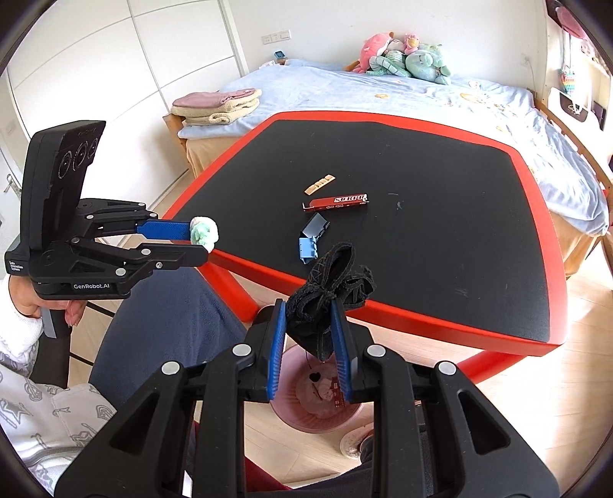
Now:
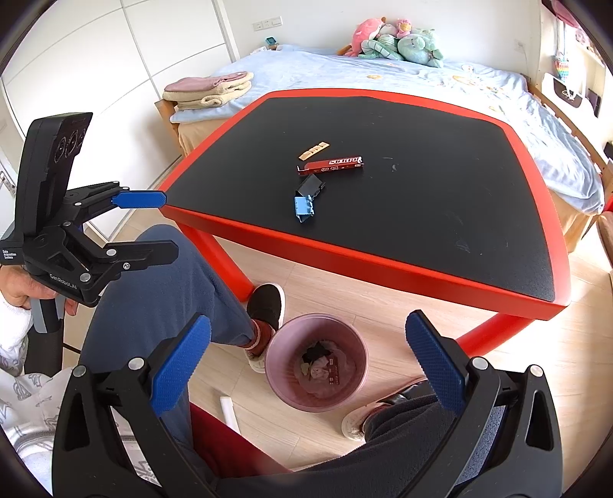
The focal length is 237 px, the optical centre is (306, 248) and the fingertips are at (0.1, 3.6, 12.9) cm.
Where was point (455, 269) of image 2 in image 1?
[451, 314]
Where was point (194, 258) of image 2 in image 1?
[201, 289]
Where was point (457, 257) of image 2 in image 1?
[455, 302]
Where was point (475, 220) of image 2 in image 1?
[476, 262]
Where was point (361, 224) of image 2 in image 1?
[363, 267]
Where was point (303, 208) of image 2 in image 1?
[307, 250]
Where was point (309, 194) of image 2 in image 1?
[314, 235]
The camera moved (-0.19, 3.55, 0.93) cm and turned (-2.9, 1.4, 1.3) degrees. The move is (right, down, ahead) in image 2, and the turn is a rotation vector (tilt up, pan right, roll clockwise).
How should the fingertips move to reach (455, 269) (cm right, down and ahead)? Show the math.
Same point in image 1: (451, 314)
Lens distortion: too large to triangulate
Depth: about 21.1 cm
Right of the camera: about 15.6 cm
Down from the camera: about 2.2 cm
From the fingertips = (right, down, depth) - fingertips = (15.6, 2.2, 21.1) - (0.1, 3.6, 12.9) = (15.5, -1.4, 8.2) cm
Is that point where the fingertips would close? no
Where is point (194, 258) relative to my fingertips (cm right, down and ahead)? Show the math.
Same point in image 1: (201, 289)
Lens distortion: too large to triangulate
Depth: about 31.3 cm
Right of the camera: about -16.0 cm
Down from the camera: about 1.5 cm
From the fingertips = (right, down, depth) - fingertips = (-16.0, 1.5, 31.3) - (0.1, 3.6, 12.9) = (-16.1, -2.1, 18.4) cm
Is that point where the fingertips would close? no
